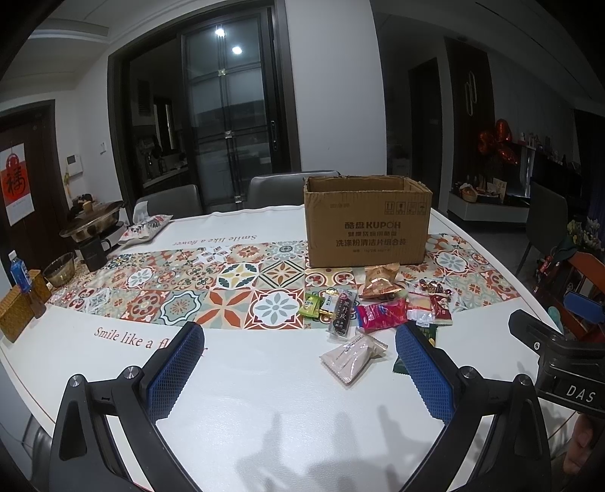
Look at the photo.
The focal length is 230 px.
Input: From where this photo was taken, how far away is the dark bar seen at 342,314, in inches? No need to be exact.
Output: Approximately 12 inches.
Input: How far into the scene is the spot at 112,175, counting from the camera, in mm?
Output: Approximately 1434 millimeters.
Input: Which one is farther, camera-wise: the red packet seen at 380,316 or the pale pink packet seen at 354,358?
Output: The red packet.
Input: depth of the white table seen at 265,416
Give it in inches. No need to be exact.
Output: Approximately 8 inches.
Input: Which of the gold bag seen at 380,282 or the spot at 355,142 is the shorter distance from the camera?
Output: The gold bag seen at 380,282.
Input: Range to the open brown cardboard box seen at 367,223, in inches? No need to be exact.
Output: Approximately 15 inches.
